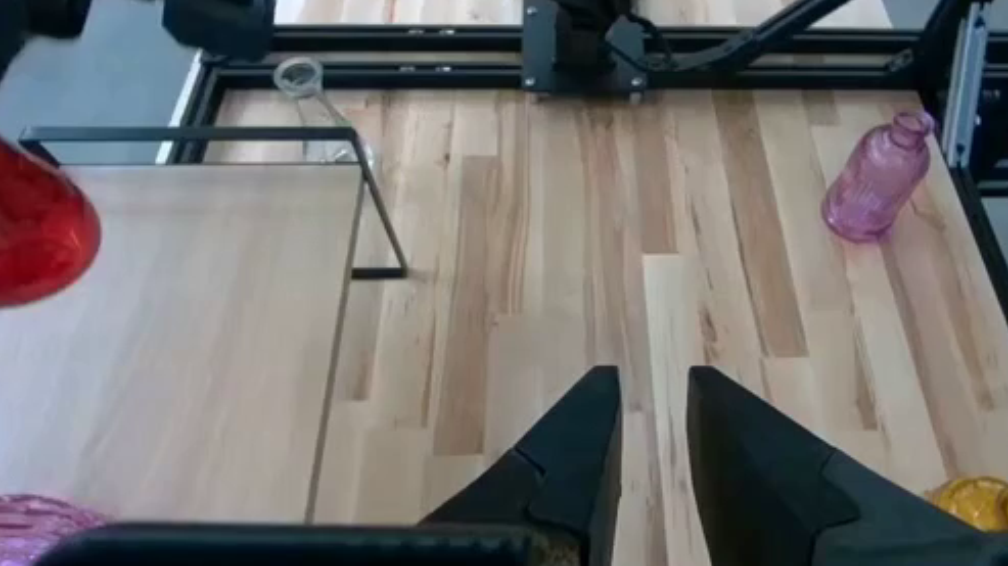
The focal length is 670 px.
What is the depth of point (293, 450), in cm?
34.8
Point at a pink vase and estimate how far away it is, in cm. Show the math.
Location: (886, 170)
Endpoints: (840, 235), (922, 113)
Size in the image = sqrt((922 - 840)^2 + (235 - 113)^2) = 147 px
True size ≈ 13.0 cm
Depth = focal length * true size / size in the image = 670 * 13.0 / 147 = 59.3 cm
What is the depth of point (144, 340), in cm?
37.3
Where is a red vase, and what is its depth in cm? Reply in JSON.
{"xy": [21, 227], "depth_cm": 27.2}
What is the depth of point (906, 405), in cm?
53.4
